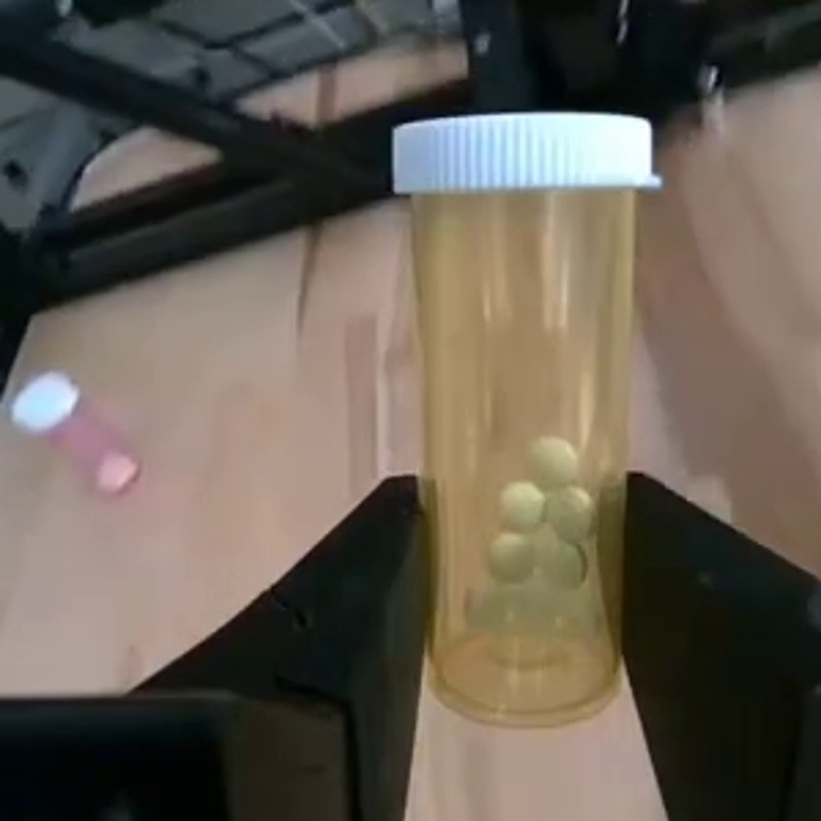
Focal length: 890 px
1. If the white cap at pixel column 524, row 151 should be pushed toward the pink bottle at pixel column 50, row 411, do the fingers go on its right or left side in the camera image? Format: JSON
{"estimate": "right"}
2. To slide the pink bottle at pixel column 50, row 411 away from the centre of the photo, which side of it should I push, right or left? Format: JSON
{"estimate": "right"}
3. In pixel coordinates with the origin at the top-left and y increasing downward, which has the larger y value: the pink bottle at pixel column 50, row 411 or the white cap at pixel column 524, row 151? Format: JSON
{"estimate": "the pink bottle"}
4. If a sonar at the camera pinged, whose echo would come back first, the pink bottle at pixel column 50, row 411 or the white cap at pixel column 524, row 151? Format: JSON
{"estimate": "the white cap"}
